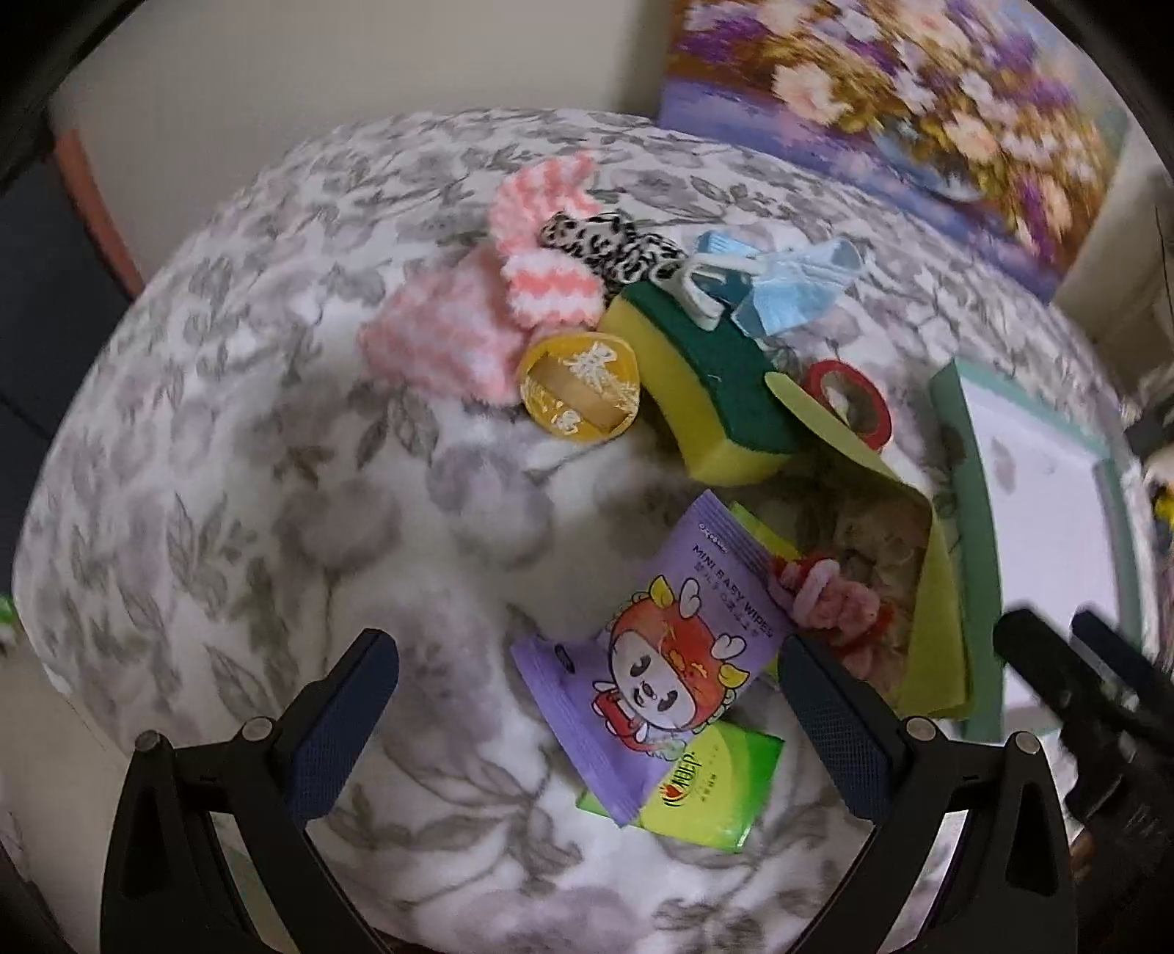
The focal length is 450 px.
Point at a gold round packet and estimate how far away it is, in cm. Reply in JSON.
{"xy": [580, 379], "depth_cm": 17.8}
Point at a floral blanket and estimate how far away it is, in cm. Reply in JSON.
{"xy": [238, 501], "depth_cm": 18.5}
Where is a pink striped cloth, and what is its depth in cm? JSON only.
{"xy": [454, 332], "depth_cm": 18.4}
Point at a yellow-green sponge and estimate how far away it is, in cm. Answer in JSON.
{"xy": [735, 435], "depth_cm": 14.8}
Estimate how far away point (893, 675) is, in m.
0.123
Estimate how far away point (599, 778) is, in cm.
11.0
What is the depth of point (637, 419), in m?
0.209
